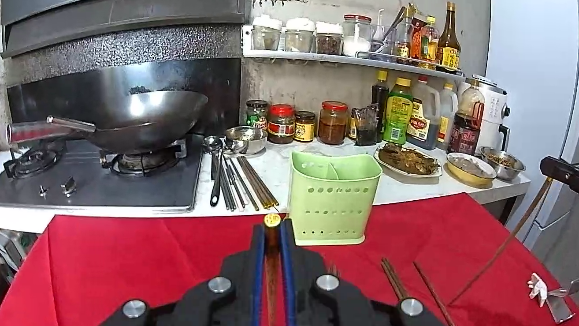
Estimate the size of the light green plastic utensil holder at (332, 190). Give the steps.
True size ≈ 15.2 cm
Edges: (332, 244), (336, 156)
Apparent size = √((336 − 332)² + (244 − 156)²) = 88 px
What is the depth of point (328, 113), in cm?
83.7
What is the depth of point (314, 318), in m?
0.068
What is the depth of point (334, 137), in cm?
86.6
